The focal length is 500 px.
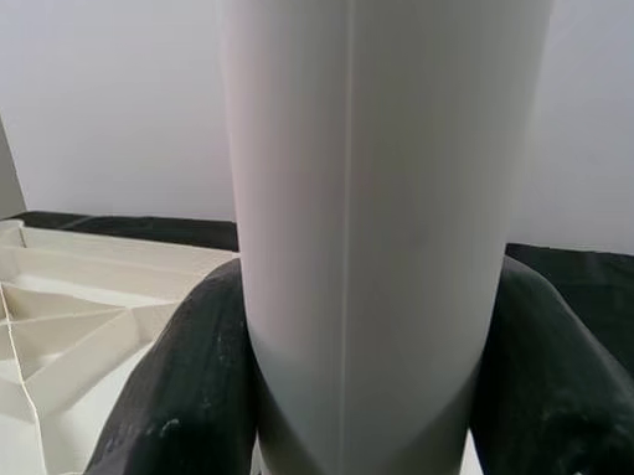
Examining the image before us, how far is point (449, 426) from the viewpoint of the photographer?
0.217 ft

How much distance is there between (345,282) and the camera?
0.181 ft

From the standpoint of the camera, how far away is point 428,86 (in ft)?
0.173

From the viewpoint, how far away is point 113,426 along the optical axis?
0.194 ft

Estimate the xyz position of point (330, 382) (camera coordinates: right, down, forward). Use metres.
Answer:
(0.002, 0.017, 0.060)

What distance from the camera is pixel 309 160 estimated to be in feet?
0.176

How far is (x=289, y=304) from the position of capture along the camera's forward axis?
58mm

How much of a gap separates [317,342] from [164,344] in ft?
0.067

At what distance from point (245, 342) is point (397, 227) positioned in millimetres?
26

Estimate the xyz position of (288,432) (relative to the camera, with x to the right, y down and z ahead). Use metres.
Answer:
(-0.004, 0.026, 0.067)

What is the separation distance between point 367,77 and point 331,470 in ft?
0.164

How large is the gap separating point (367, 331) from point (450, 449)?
2.5 centimetres

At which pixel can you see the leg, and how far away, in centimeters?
(385, 206), 5.3 centimeters

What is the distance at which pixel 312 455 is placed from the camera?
0.220 feet

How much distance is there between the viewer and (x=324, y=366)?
5.9cm
